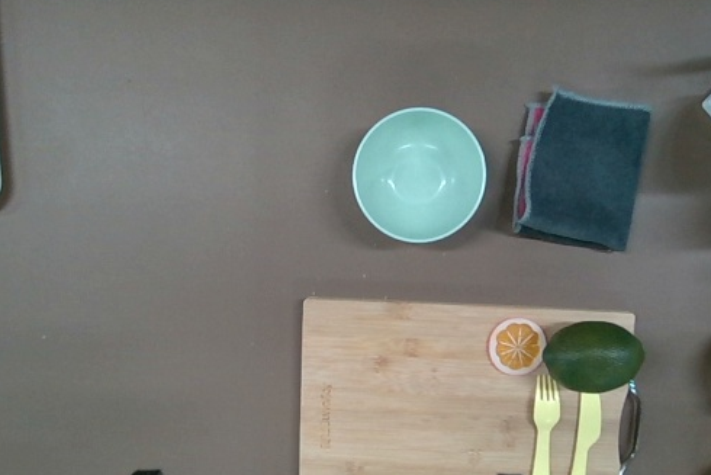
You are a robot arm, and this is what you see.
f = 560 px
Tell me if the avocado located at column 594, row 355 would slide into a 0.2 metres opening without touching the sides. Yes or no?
Yes
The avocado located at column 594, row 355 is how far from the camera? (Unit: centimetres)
About 49.8 centimetres
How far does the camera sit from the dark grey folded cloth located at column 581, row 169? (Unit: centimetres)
About 53.5 centimetres
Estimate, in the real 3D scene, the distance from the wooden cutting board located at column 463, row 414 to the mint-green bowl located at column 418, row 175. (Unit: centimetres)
About 24.5 centimetres
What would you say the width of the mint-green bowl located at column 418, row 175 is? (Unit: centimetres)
About 12.5 centimetres
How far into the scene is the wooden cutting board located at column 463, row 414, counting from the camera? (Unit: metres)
About 0.571 metres
